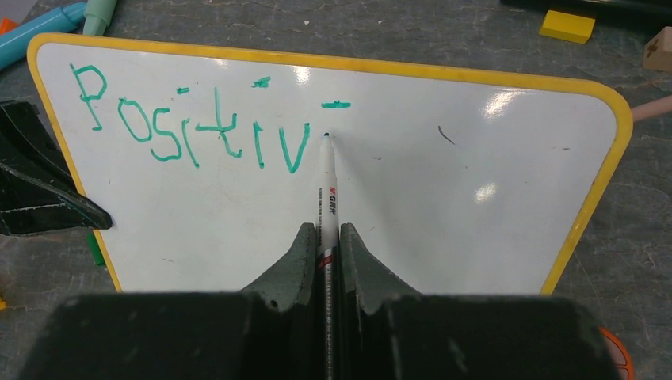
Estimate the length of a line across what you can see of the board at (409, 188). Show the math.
Physical span: about 34.7 cm
Edges: (66, 160), (595, 204)
Span in pixels = sqrt((595 - 66)^2 + (204 - 160)^2) = 531 px
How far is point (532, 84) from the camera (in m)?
0.16
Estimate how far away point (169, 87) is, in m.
0.21
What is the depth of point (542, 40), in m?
0.40
